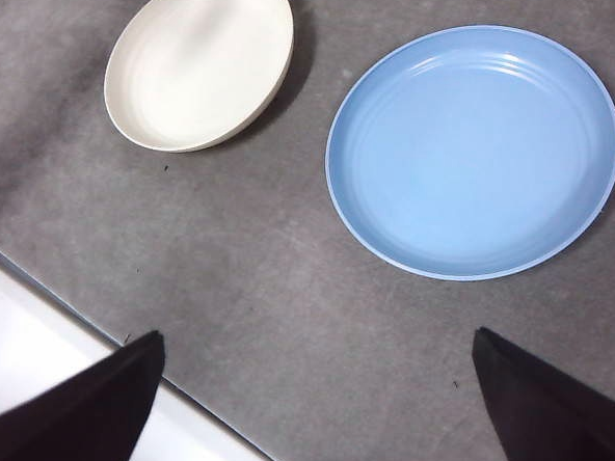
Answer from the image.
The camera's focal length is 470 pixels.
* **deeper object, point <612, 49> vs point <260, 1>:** Point <260, 1>.
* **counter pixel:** <289, 317>
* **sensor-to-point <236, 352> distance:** 366 mm.
